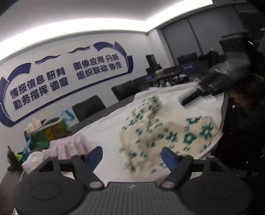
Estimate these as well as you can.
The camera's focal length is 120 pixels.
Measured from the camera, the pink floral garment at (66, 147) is 34 cm away.
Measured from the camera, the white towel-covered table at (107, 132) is 50 cm away.
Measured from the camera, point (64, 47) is 222 cm away.
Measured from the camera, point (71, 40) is 230 cm away.
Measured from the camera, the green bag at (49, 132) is 63 cm away.
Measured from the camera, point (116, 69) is 312 cm away.
